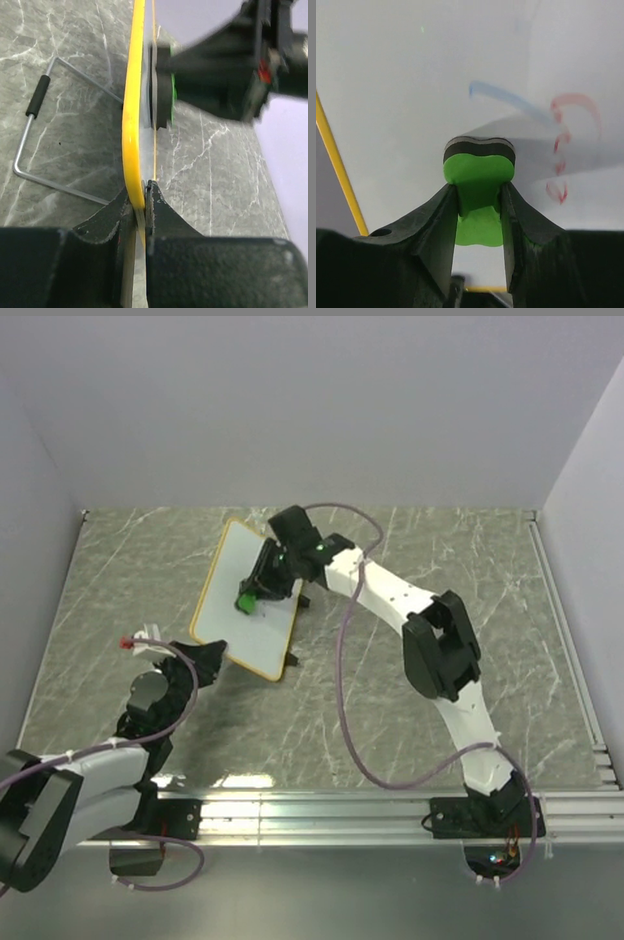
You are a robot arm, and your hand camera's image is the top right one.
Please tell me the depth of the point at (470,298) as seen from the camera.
482 mm.

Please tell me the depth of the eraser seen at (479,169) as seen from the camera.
130 mm.

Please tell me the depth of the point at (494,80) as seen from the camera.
117 mm.

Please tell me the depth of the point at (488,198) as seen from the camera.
139 mm.

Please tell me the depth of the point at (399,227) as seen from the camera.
80 mm.

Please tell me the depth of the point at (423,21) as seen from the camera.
115 mm.

